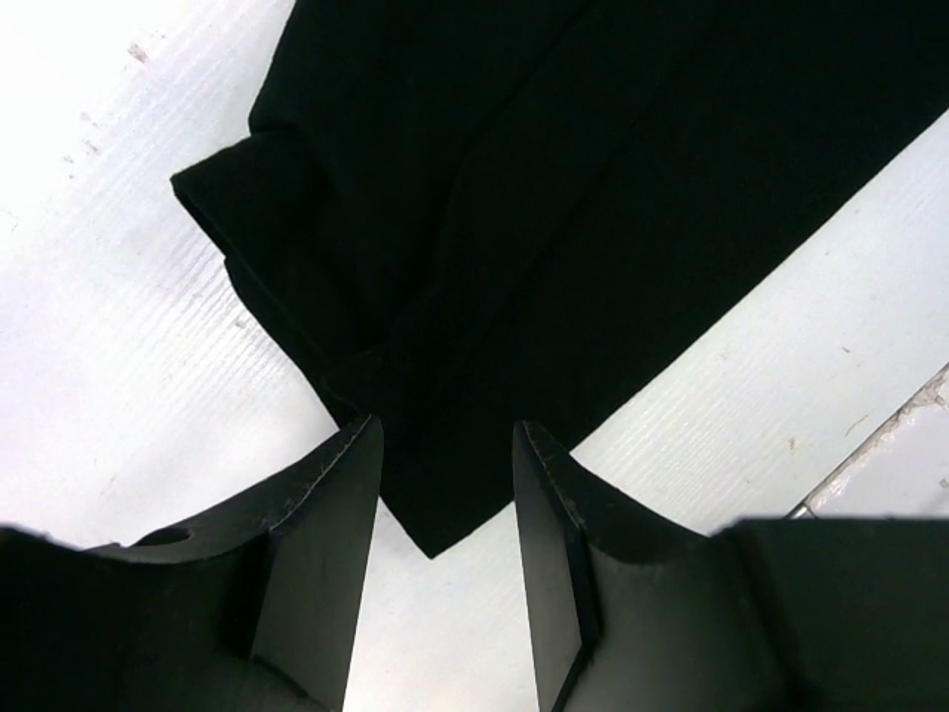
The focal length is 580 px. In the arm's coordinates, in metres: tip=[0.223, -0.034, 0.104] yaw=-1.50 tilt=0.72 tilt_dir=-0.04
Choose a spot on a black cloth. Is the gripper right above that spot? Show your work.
Black cloth: pixel (564, 178)
Where the gripper would land: (434, 375)
Error right in the image ≈ 0.049 m
Error up in the image ≈ 0.076 m
Image right, in the arm's axes = (cos(yaw), sin(yaw)) = (cos(-1.50), sin(-1.50)) = (0.071, -0.997)
Image up, in the arm's axes = (-sin(yaw), cos(yaw)) = (0.997, 0.071)
Move = error right × image right + error up × image up = 0.049 × (0.071, -0.997) + 0.076 × (0.997, 0.071) = (0.079, -0.043) m
New position = tip + move = (0.223, -0.034) + (0.079, -0.043) = (0.302, -0.077) m
Distance to move = √(0.079² + (-0.043)²) = 0.090 m
Lined up (within 0.02 m)? 0.090 ≥ 0.02, so no
